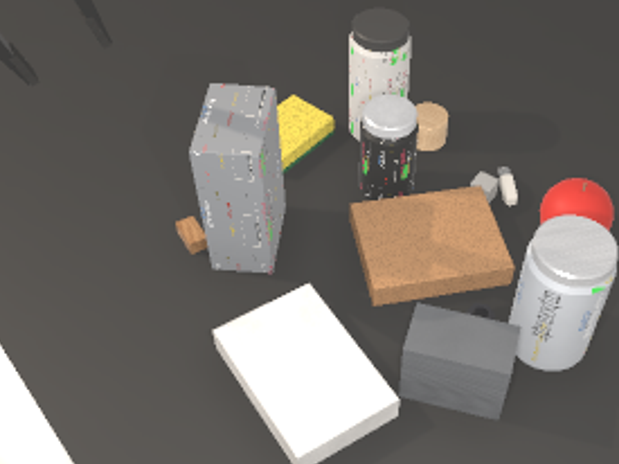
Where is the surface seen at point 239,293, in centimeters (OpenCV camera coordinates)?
(-7.0, 6.4, 88.1)

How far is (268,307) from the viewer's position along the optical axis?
0.829m

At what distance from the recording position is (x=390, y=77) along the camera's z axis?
0.939 m

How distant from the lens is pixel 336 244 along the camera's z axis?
92.1 centimetres

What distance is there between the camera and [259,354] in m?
0.793

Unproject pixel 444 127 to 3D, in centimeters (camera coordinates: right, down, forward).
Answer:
(15.9, -12.2, 99.4)

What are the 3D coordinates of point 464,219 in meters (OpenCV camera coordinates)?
(0.166, -0.013, 0.899)

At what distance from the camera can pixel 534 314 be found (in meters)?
0.750

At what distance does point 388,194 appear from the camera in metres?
0.938

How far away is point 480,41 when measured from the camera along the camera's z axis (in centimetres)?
115.2

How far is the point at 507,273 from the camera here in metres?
0.861

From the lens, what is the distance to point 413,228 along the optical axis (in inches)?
35.15
